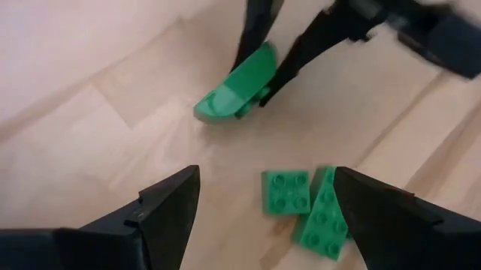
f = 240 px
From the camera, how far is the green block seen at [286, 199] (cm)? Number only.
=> 17.5
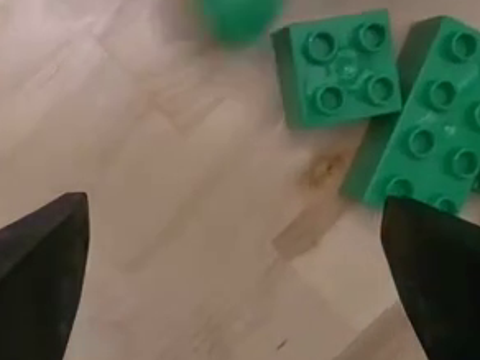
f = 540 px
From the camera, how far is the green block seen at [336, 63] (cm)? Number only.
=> 16.2
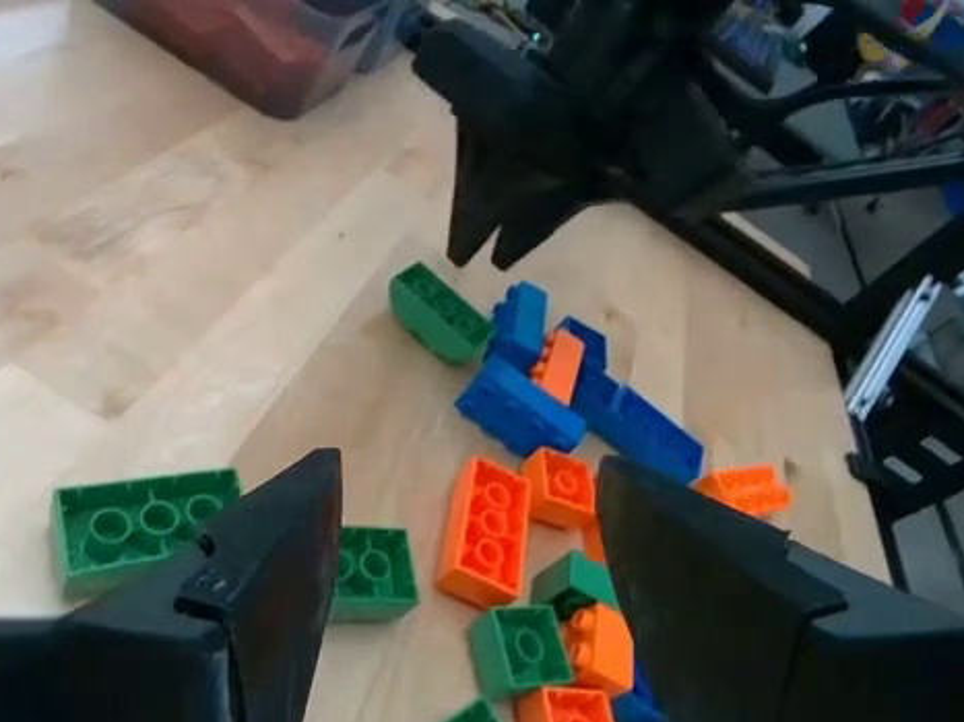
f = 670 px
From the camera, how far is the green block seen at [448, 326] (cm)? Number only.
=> 38.1
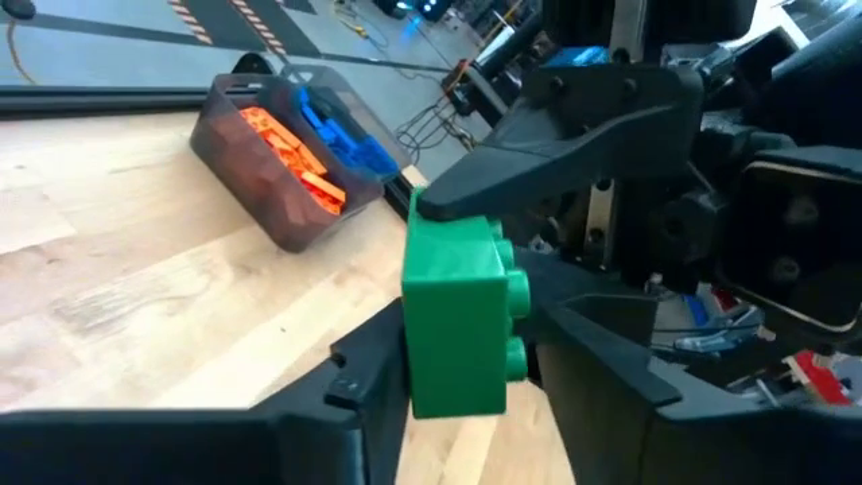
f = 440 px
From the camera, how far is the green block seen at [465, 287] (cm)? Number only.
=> 8.0
